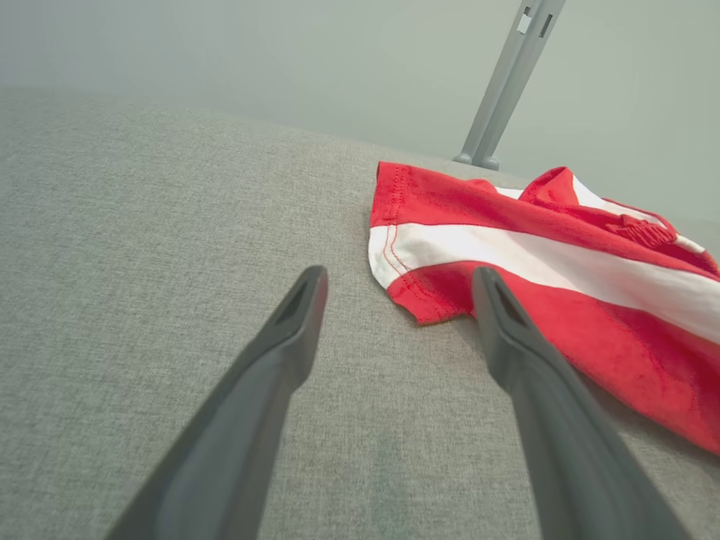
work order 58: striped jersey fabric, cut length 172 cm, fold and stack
Query: Please compute the straight-line distance between the spot at [547, 199] and the spot at [39, 63]. Use inches. Leave out the unit.
Result: 27.0
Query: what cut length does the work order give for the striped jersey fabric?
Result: the work order gives a cut length of 172 cm.
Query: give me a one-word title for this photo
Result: stripes
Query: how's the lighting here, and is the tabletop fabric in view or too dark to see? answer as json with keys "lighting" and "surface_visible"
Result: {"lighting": "even", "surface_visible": true}
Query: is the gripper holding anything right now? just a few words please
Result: nothing, it's open
Query: What distance separates the spot at [188, 335] from the garment at [583, 277], in inches? Leave out the unit.
Result: 7.5
